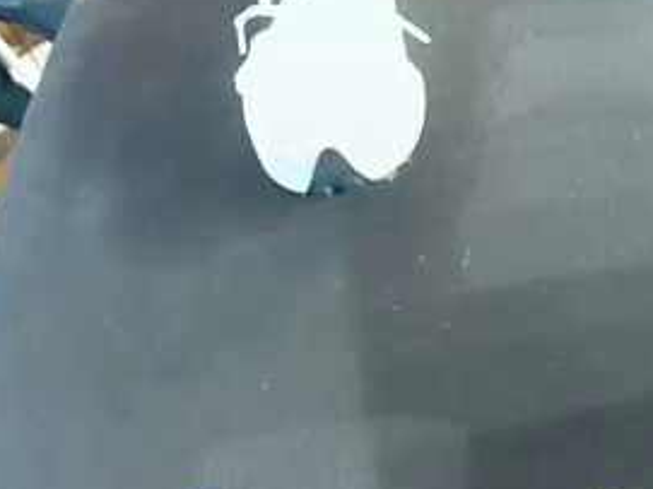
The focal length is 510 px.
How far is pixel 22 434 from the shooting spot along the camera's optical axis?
0.28 metres

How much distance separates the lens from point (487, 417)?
0.23 m

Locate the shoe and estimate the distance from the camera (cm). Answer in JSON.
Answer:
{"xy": [324, 27], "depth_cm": 24.3}

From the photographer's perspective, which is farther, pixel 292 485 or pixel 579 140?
pixel 579 140

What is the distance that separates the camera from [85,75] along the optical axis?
1.384ft

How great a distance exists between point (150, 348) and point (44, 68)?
0.36 m

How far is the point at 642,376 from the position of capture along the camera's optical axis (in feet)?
0.70

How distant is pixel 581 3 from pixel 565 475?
0.35 metres

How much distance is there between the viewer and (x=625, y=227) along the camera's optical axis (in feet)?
0.82

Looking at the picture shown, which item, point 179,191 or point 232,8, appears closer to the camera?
point 179,191

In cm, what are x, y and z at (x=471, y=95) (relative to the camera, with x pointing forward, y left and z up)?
(31.1, -9.0, 10.0)

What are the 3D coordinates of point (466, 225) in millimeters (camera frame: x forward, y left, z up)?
(272, -76, 12)

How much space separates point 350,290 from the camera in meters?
0.27

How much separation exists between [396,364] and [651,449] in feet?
0.46

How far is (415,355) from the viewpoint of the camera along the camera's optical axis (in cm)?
24.7

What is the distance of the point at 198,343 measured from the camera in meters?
0.28

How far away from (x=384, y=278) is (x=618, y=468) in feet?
0.52

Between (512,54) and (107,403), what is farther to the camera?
(512,54)
